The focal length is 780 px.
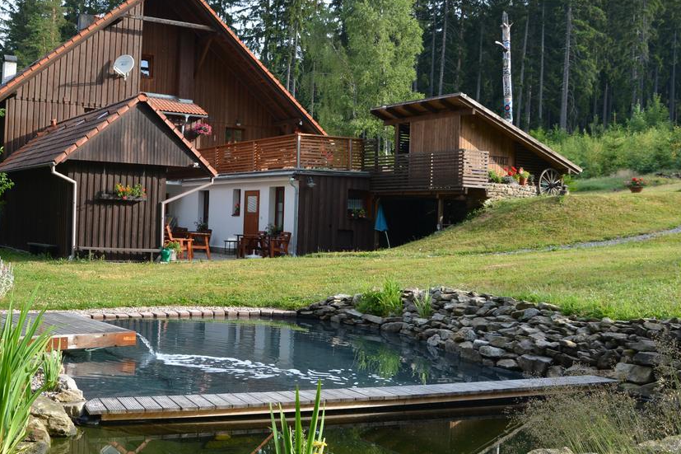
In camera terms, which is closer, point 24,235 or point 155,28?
point 24,235

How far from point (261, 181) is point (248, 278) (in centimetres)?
961

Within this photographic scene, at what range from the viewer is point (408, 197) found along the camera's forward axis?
25397 millimetres

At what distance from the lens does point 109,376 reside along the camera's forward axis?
8.31 metres

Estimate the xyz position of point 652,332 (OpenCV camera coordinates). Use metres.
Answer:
(3.69, 1.25, 9.71)

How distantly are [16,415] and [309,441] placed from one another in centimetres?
194

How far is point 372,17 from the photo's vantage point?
1481 inches

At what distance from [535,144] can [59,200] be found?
48.8ft

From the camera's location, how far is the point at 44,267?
53.9ft

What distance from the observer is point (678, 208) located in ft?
75.9

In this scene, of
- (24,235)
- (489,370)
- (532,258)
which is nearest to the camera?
(489,370)

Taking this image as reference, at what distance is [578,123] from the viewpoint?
186ft

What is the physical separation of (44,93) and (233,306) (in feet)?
47.2

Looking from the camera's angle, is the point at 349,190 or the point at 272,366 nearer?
the point at 272,366

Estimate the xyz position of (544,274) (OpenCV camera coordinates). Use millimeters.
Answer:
(3648, 850, 14463)

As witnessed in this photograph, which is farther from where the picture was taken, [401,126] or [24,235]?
[401,126]

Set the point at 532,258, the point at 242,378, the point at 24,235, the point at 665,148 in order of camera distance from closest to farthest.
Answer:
the point at 242,378 → the point at 532,258 → the point at 24,235 → the point at 665,148

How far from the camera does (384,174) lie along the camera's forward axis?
80.9 feet

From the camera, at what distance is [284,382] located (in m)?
8.42

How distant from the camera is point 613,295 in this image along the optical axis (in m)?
11.8

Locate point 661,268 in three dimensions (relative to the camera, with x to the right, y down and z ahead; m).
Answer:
(5.36, 0.68, 13.65)

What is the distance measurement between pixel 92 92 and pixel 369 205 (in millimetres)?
9721

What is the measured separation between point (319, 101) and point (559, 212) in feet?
87.5
